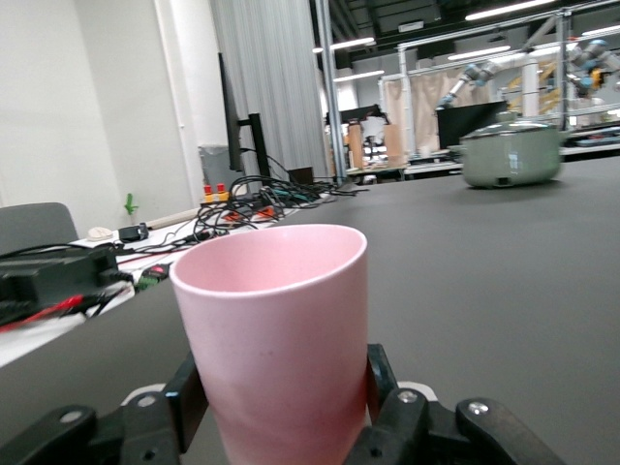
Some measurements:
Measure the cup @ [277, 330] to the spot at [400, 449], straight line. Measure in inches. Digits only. 1.6
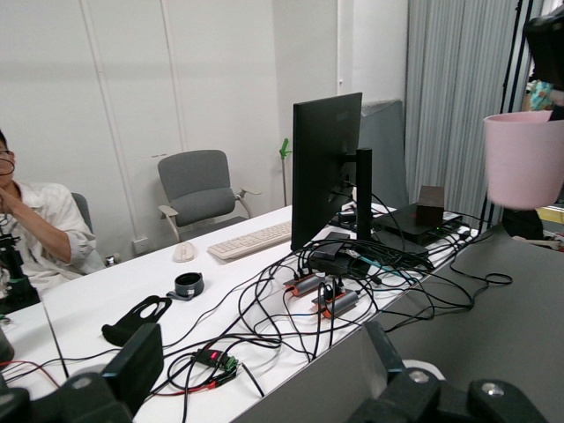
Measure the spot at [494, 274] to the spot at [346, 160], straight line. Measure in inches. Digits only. 19.3
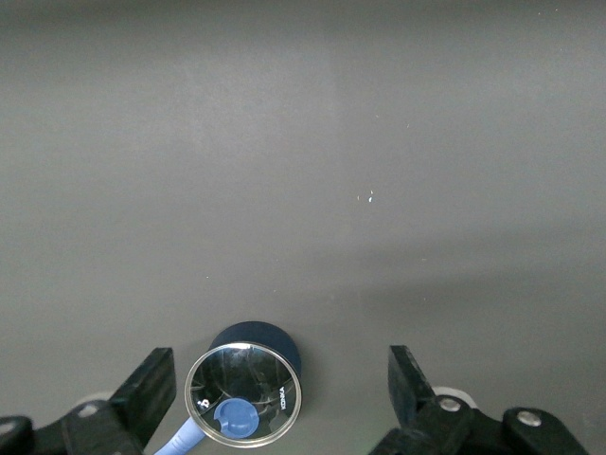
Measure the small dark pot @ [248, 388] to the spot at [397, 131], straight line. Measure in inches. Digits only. 17.2
